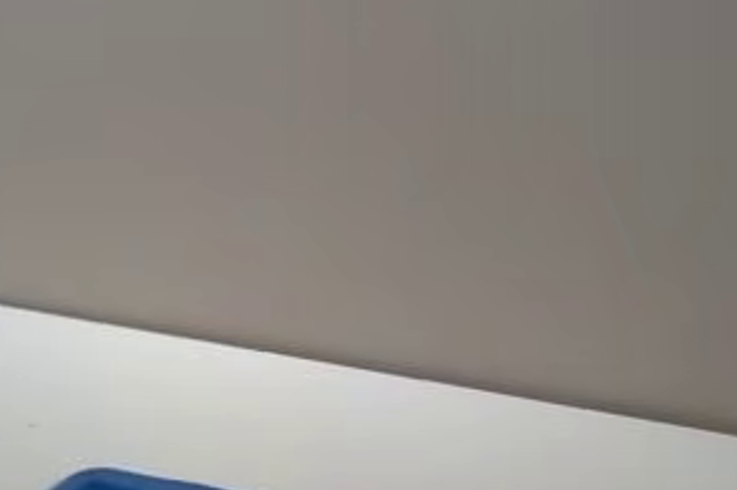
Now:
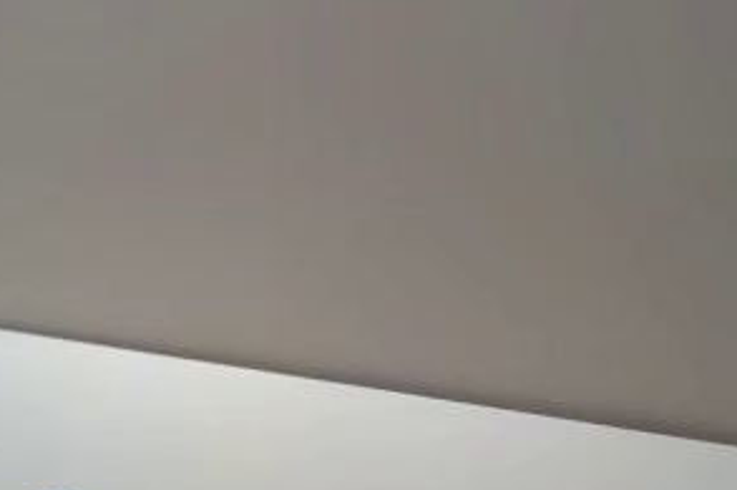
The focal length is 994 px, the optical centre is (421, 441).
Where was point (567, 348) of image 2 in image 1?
[573, 339]
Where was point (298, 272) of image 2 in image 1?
[322, 264]
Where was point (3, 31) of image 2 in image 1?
[51, 33]
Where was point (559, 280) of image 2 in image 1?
[567, 276]
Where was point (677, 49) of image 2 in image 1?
[680, 64]
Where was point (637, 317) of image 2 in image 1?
[639, 313]
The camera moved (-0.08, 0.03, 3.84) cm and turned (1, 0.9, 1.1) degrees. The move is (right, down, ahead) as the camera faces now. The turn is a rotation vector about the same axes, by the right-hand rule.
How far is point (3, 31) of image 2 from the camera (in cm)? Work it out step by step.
Match in image 1: (51, 33)
Lens distortion: small
With the camera's turn undone = (51, 33) rotated by (-1, -0.9, -1.1) degrees = (28, 58)
Shift in y = 58 - 31 = 27 px
Pixels from centre = 58 - 441 = -383 px
Depth = (focal length * move down - pixels from centre * move ahead) / shift = (994 * 0.03 - (-383) * 3.84) / 27 = (29.82 - (-1470.72)) / 27 = 1500.54 / 27 = 55.6 cm
